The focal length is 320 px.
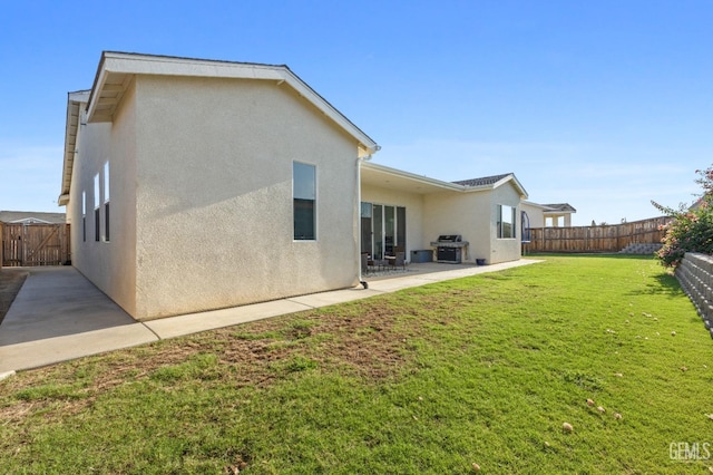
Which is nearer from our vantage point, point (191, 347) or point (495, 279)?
point (191, 347)

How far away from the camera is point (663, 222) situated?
20.9 metres

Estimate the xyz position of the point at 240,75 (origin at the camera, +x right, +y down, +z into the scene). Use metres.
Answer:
(-2.29, -3.19, 6.31)

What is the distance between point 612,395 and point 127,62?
25.4 feet

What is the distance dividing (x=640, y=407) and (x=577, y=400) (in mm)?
499

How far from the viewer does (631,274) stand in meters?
10.5

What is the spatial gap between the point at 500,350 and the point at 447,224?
12.6 metres

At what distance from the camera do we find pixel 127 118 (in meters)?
5.87

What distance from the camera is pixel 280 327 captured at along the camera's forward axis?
4980 millimetres

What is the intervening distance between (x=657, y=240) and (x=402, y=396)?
27.2 meters

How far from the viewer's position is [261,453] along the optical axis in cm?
225

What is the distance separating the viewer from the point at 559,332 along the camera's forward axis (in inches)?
185

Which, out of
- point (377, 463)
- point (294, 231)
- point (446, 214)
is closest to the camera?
point (377, 463)

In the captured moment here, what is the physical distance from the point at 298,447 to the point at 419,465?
0.86 meters

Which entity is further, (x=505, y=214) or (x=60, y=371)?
(x=505, y=214)

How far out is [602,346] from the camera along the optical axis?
167 inches

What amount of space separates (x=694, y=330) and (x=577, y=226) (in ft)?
80.4

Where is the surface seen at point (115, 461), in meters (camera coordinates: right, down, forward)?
(-1.60, 1.48, 2.13)

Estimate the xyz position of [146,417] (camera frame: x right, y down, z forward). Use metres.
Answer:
(-1.71, 1.47, 2.61)

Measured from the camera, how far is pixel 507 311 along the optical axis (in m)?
5.86

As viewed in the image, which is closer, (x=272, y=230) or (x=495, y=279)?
(x=272, y=230)

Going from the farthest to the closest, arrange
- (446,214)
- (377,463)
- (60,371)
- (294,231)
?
(446,214) → (294,231) → (60,371) → (377,463)

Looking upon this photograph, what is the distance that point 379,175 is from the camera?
1155cm
